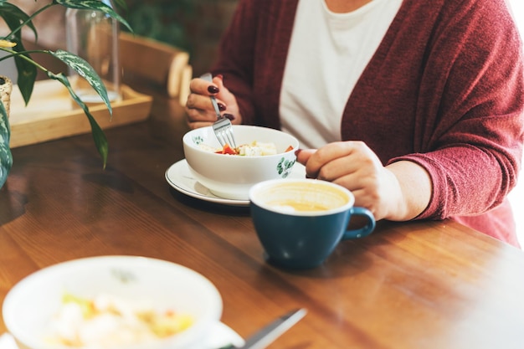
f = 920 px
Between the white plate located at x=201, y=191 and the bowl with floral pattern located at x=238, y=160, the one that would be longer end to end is the white plate.
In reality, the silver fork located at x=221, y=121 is 2.2 cm wide.
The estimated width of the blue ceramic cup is 12.6 cm.
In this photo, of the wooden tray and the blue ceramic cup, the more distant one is the wooden tray.
